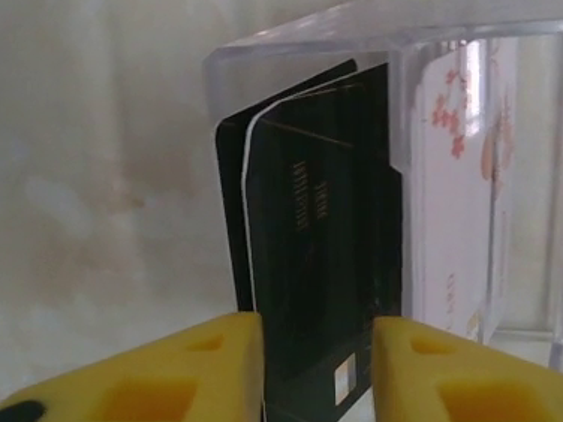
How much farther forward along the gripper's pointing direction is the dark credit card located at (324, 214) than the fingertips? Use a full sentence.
The forward offset of the dark credit card located at (324, 214) from the gripper's fingertips along the approach axis is 2.5 cm.

